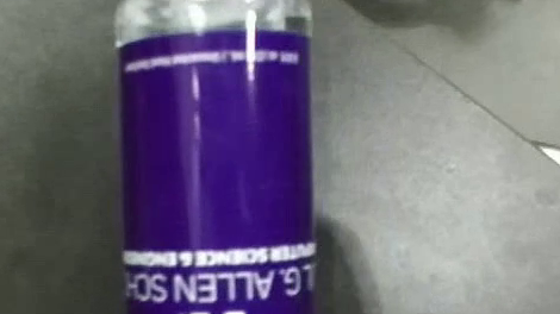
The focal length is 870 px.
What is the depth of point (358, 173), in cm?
24.1
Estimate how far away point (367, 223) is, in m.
0.243
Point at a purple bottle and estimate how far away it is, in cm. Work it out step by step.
Pixel: (219, 274)
Endpoints: (124, 274), (315, 269)
Size in pixels = sqrt((315 - 124)^2 + (274 - 269)^2) = 191 px
Actual size ≈ 4.4 cm
Distance from the camera = focal length * actual size / size in pixels = 870 * 4.4 / 191 = 20.0 cm
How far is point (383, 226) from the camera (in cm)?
24.3
